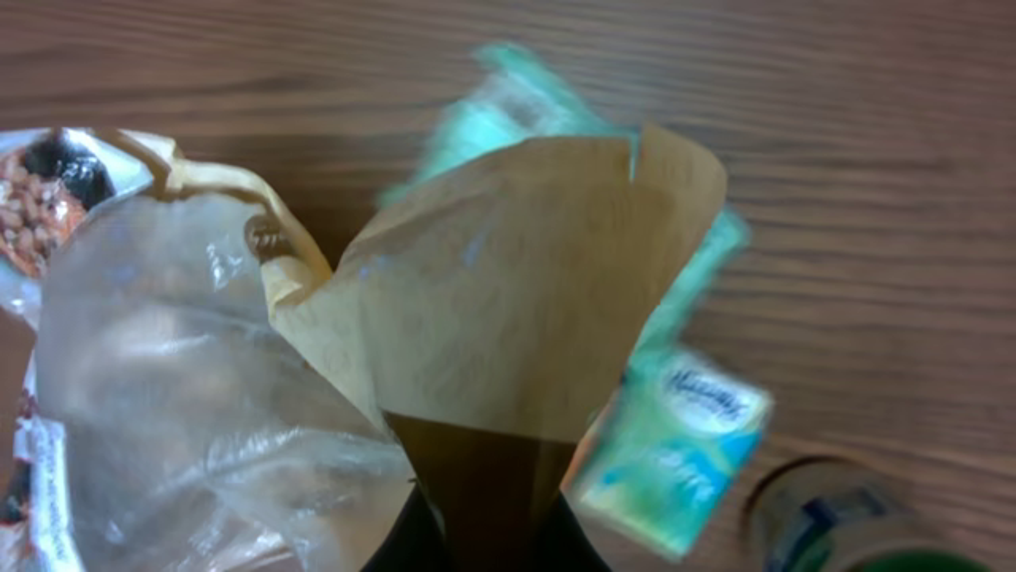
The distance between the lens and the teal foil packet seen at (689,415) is 197mm.
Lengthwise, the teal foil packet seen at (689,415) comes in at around 76mm.
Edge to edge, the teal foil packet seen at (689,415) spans 51mm.
